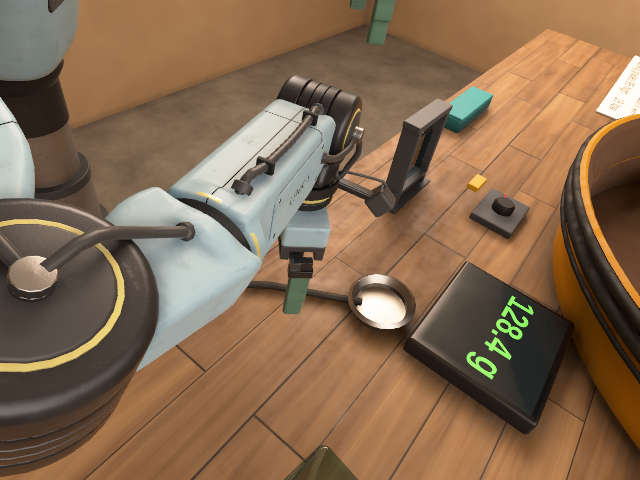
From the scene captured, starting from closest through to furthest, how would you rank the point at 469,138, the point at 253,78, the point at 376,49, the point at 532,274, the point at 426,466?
the point at 426,466
the point at 532,274
the point at 469,138
the point at 253,78
the point at 376,49

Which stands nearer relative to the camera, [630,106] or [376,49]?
[630,106]

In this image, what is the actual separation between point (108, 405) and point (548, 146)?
127.2 cm

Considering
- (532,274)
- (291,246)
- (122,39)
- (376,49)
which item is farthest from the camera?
(376,49)

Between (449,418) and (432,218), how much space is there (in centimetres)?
42.0

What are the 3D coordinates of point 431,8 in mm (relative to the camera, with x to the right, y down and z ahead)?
(871, -1808, 3465)

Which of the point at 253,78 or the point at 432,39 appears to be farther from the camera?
the point at 432,39

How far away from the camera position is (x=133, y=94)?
7.843 ft

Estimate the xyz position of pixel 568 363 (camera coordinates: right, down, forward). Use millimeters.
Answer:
(394, 196, 703)

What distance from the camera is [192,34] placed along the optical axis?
249.1 cm

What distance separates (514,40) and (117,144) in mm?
2800

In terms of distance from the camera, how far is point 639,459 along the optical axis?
1.993ft

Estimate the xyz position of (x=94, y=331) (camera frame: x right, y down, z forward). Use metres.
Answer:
(-0.084, 0.034, 0.165)

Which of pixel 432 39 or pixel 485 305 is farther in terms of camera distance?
pixel 432 39

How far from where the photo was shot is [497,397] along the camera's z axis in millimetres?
605

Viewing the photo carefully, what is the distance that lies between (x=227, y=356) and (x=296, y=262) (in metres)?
0.25

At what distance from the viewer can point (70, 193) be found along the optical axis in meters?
0.68

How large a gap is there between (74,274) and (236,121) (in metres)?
2.43

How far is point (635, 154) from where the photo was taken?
99.8cm

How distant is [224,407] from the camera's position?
577 mm

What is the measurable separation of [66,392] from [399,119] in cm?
278.9

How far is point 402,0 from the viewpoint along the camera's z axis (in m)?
3.57

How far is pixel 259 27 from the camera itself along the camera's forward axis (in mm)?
2879
